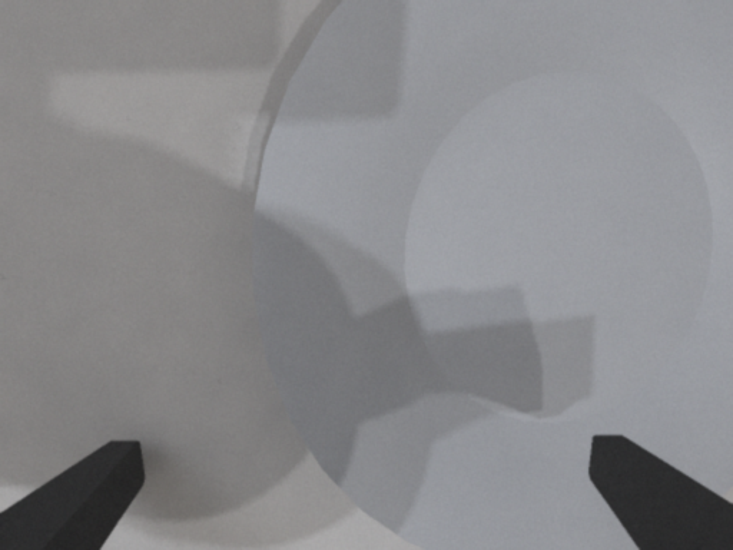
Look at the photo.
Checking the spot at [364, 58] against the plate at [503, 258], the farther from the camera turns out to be the plate at [503, 258].
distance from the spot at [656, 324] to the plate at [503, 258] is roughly 5.6 cm
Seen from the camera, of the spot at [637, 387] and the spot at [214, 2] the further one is the spot at [637, 387].
